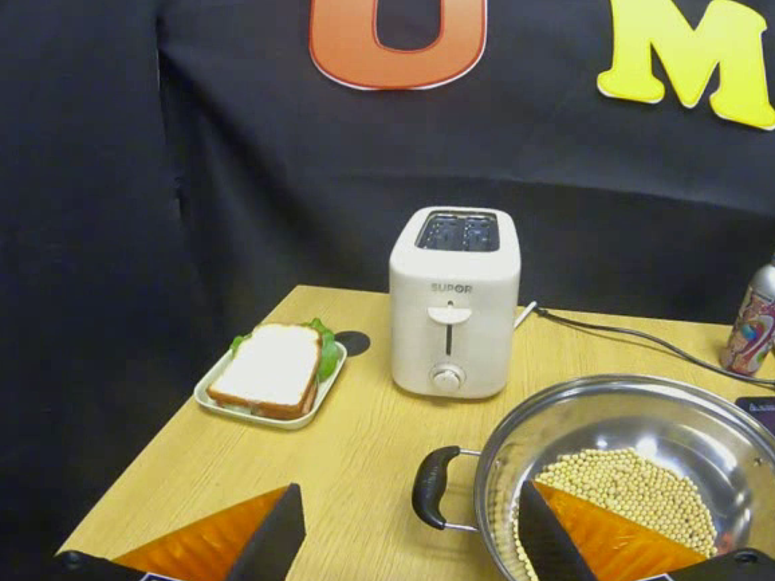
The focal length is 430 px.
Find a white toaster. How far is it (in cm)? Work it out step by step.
Pixel: (459, 250)
Opposite edges: (390, 302), (516, 302)
Size in pixels = 516 - 390 = 126 px
Physical size ≈ 11.2 cm
Distance from the camera = focal length * physical size / size in pixels = 430 * 11.2 / 126 = 38.2 cm
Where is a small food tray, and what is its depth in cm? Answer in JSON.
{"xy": [203, 397], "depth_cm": 38.6}
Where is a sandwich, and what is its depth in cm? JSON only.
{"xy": [286, 354], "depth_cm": 42.3}
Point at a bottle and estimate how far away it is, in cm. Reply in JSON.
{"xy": [768, 297], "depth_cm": 39.1}
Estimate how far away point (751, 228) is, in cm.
59.3
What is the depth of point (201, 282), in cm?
72.5
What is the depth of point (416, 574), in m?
0.25
